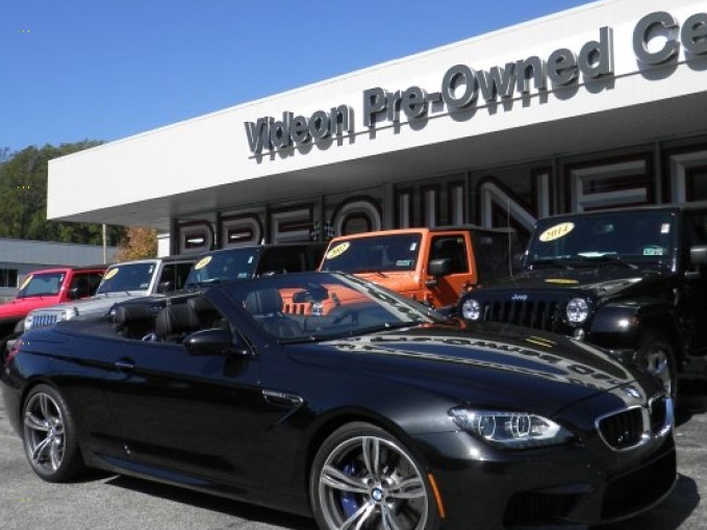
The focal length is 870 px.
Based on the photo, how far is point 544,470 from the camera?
3.64m

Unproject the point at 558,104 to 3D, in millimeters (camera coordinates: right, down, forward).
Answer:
(3153, -2467, 13341)

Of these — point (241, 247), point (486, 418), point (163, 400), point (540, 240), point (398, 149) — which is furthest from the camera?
point (398, 149)

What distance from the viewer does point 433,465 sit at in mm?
3735

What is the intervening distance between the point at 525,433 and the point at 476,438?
21 cm

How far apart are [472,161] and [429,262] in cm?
750

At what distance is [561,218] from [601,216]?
523mm

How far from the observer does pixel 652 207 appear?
8575 millimetres

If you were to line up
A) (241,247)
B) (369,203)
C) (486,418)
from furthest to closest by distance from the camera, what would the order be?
(369,203) → (241,247) → (486,418)

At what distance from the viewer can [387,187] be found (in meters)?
19.6

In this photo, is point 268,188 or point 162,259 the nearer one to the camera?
point 162,259

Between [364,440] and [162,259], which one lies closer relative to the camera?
[364,440]

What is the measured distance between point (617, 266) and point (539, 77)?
20.6 feet

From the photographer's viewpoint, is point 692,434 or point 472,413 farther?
point 692,434

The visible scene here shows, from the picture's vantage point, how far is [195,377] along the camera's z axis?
485 centimetres

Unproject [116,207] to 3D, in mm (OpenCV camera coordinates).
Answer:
(-6399, -1546, 23373)

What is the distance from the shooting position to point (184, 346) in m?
5.04

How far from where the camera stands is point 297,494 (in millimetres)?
4292

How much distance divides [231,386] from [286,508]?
0.69 meters

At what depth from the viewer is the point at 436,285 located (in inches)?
411

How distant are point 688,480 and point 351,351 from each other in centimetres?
242

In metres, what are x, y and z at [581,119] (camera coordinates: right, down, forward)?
(3.51, -2.24, 13.36)

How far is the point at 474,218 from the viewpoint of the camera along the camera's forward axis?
58.8ft
